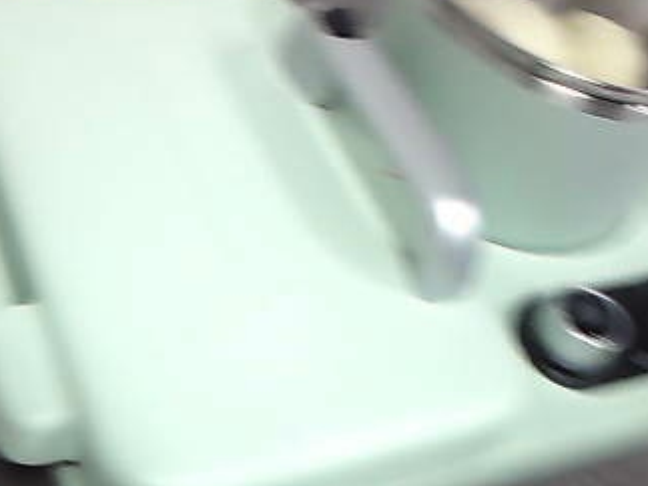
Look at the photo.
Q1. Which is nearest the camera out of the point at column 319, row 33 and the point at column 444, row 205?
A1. That's the point at column 444, row 205.

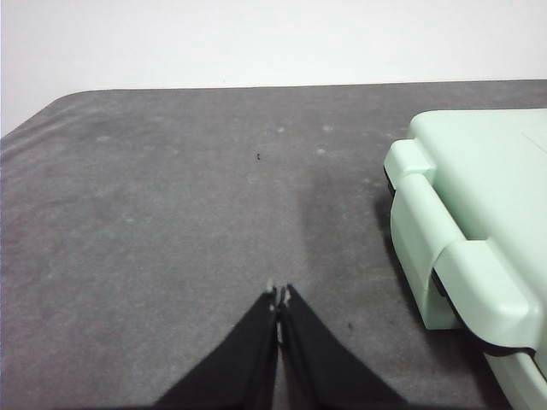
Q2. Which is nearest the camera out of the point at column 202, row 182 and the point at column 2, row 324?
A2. That's the point at column 2, row 324.

